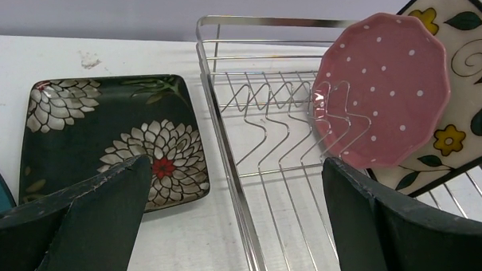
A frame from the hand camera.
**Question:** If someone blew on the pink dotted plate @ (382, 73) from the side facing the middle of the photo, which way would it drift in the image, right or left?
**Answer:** right

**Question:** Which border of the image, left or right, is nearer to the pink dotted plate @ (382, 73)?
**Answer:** right

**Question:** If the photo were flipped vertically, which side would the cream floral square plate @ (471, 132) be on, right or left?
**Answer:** right

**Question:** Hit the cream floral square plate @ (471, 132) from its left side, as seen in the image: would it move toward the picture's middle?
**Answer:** no

